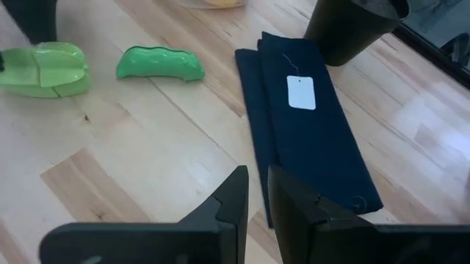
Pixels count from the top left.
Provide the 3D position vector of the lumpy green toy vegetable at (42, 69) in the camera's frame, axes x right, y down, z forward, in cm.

(-16.3, -5.5, 20.0)

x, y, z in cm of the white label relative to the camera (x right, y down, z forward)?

(8.5, -5.8, 31.0)

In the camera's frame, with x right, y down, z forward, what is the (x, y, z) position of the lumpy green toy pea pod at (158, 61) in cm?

(-8.1, -7.7, 25.2)

